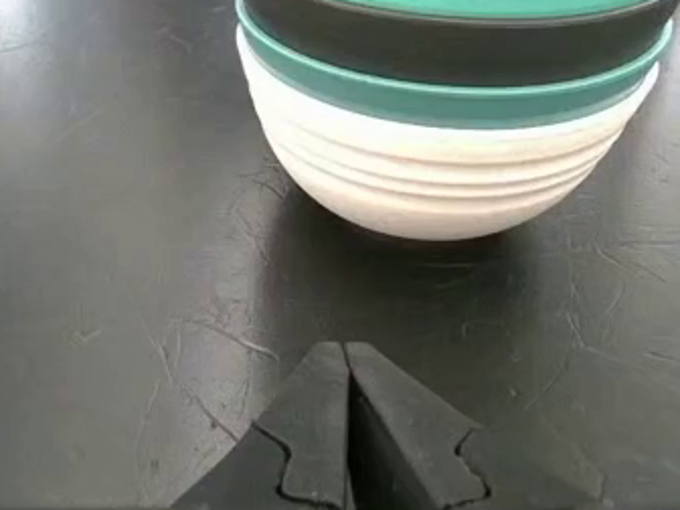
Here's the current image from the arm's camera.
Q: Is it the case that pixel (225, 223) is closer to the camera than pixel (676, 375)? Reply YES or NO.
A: NO.
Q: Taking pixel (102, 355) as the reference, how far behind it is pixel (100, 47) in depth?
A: Around 17.7 cm.
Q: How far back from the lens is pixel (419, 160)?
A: Around 19.6 cm.
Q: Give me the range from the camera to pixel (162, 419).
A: Around 20.1 cm.
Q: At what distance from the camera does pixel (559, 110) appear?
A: Around 18.8 cm.
